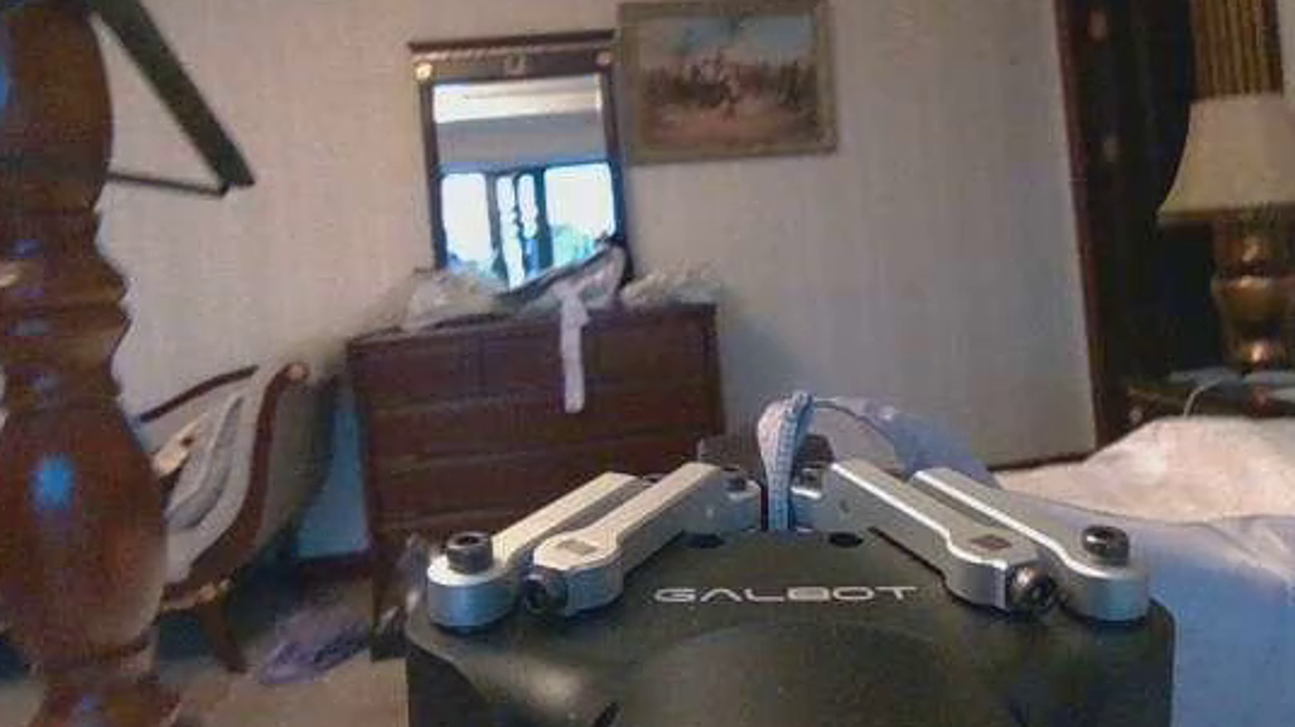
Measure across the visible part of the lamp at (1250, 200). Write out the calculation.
Physical span ≈ 59.8 cm
Edge pixels: (1217, 312), (1282, 95)
Span in pixels = √((1282 − 1217)² + (312 − 95)²) = 227 px
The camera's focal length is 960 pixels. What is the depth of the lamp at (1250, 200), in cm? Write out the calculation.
Distance from the camera = focal length × physical span / span in pixels = 960 × 59.8 / 227 = 252.9 cm
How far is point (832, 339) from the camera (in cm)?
371.3
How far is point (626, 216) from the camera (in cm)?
360.5
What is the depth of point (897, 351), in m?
3.751
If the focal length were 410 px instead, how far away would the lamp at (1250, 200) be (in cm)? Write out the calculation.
Distance from the camera = focal length × physical span / span in pixels = 410 × 59.8 / 227 = 108.0 cm
